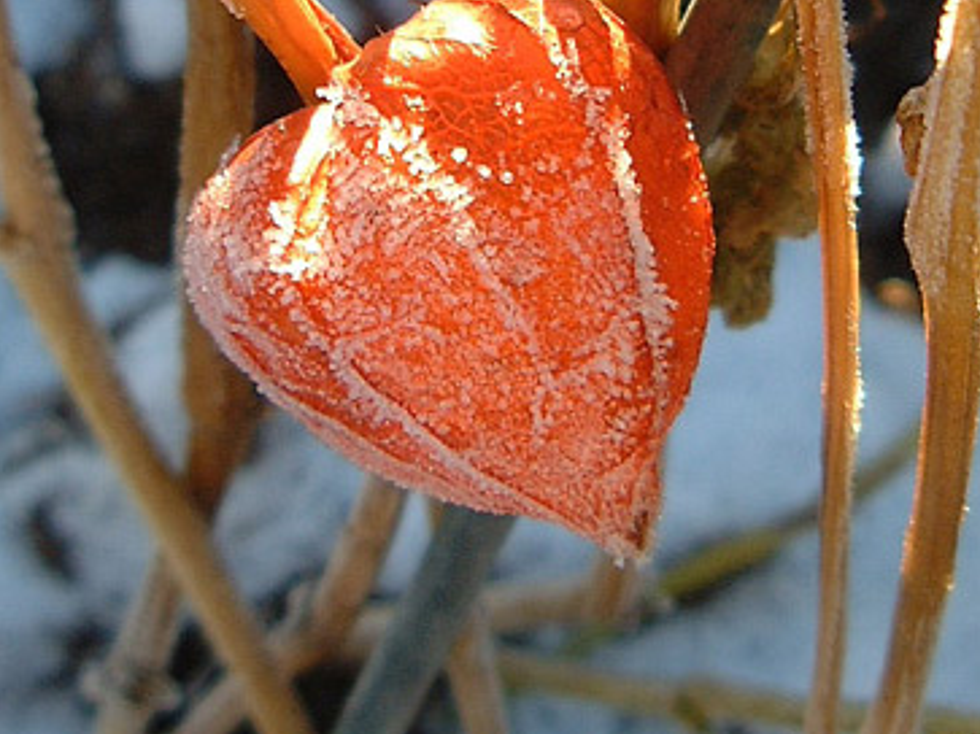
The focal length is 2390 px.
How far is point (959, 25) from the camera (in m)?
0.217
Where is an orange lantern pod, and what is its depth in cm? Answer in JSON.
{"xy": [476, 260], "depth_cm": 21.4}
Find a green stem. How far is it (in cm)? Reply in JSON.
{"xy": [392, 686], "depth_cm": 31.1}
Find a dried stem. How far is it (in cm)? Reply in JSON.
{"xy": [832, 157], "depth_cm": 23.1}
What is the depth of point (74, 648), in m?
0.418
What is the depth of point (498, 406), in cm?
21.9
